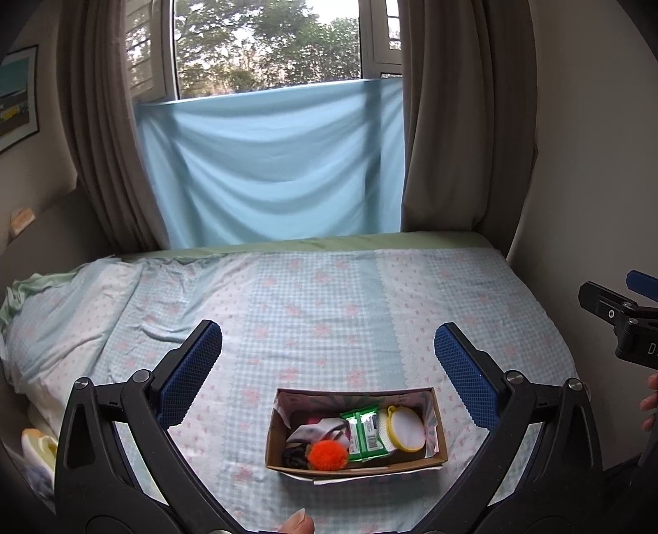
If you measured straight from the surface at x=160, y=215 to the surface at x=315, y=269 with a ruler, what would you get, in centimeters? Format: JSON

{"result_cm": 82.9}

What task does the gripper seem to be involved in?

Sorting or picking up small items

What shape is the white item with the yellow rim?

It is round, like a disc.

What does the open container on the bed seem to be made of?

It seems to be made of cardboard.

Say how far the pale crumpled cloth at x=314, y=431 is from the bed at x=329, y=312. Use centimeters. Format: JSON

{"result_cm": 37.0}

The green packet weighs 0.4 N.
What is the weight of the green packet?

0.4 N

